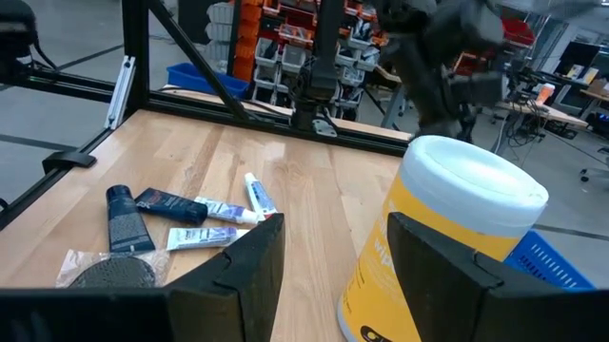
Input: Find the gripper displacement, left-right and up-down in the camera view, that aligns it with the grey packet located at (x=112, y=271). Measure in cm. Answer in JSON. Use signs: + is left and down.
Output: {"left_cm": 21.0, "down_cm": 15.0}
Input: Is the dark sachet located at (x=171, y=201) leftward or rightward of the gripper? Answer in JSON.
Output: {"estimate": "left"}
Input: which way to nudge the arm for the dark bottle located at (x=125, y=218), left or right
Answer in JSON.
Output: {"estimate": "left"}
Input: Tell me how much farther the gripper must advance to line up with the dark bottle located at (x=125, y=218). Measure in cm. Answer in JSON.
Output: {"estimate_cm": 22.8}
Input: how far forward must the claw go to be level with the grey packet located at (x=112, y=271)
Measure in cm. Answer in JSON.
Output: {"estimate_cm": 16.3}
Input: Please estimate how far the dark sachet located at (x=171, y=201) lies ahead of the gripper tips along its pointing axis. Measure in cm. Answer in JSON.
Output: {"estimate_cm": 27.4}
